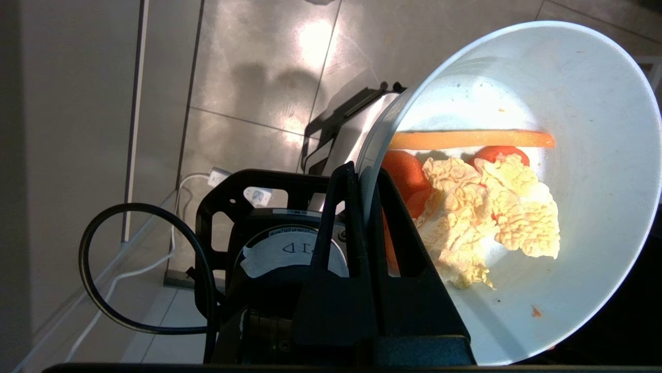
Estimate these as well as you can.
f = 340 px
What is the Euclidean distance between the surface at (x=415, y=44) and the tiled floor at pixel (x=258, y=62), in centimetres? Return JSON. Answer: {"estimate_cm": 48.8}
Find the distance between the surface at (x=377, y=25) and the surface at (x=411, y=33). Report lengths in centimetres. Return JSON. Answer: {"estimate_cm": 11.0}
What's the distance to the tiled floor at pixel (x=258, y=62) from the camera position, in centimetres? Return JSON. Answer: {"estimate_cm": 101.4}
